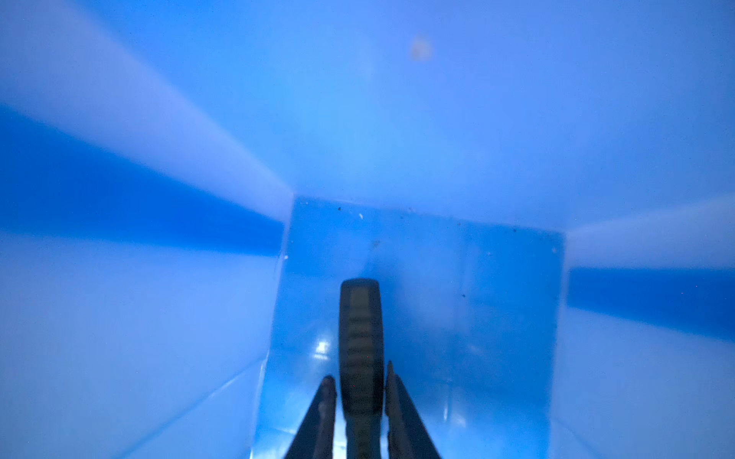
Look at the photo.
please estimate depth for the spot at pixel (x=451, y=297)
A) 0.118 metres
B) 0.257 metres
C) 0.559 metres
A) 0.118 metres
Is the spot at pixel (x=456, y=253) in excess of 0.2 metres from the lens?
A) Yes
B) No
B) No
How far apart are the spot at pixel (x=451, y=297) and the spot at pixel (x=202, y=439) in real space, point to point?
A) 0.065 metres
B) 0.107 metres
B) 0.107 metres
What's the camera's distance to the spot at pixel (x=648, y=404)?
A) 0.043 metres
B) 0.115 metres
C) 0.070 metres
C) 0.070 metres
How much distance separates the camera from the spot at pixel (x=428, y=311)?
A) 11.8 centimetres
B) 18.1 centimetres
A) 11.8 centimetres
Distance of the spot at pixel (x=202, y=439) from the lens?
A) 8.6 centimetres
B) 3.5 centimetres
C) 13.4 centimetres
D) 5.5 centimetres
A) 8.6 centimetres
